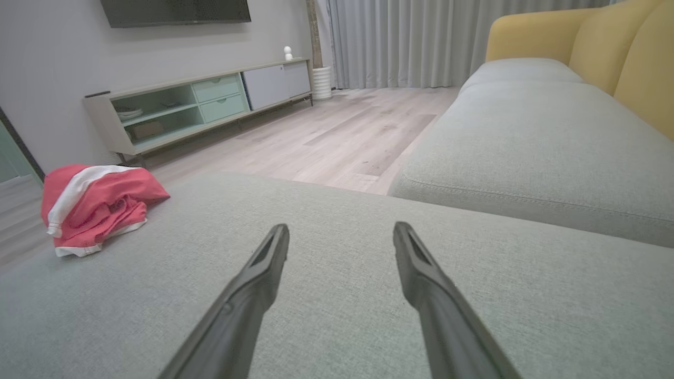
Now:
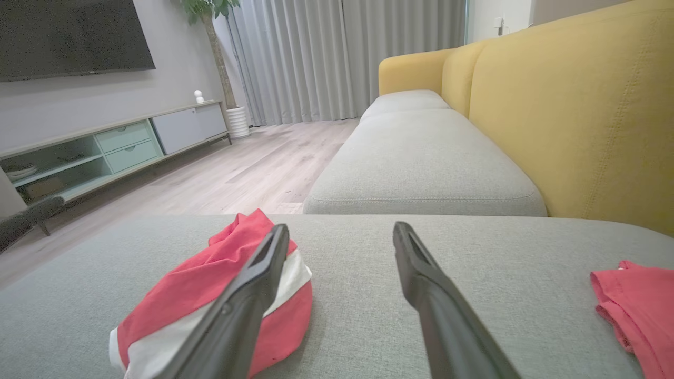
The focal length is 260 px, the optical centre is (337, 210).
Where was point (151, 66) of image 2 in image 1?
[247, 19]
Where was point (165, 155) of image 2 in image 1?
[251, 110]
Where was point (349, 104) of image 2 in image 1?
[444, 70]
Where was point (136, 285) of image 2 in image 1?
[201, 255]
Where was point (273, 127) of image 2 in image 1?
[356, 91]
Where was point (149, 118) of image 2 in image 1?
[241, 71]
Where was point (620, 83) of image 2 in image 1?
out of view
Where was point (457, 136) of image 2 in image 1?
[612, 120]
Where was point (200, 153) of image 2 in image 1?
[282, 112]
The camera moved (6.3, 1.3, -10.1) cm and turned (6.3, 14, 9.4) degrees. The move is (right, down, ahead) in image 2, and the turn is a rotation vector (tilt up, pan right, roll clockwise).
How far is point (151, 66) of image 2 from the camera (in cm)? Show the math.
Match in image 1: (247, 19)
Lens distortion: small
Corrected for the turn = (247, 19) rotated by (-6.3, -14, -9.4) degrees = (146, 61)
Shift in x = 146 - 151 = -5 px, too small to triangulate
Depth by eye ≈ 233.3 cm
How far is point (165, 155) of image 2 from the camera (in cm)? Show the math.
Match in image 1: (251, 110)
Lens distortion: small
Corrected for the turn = (251, 110) rotated by (-6.3, -14, -9.4) degrees = (162, 153)
Shift in x = 162 - 165 = -3 px, too small to triangulate
Depth by eye ≈ 220.0 cm
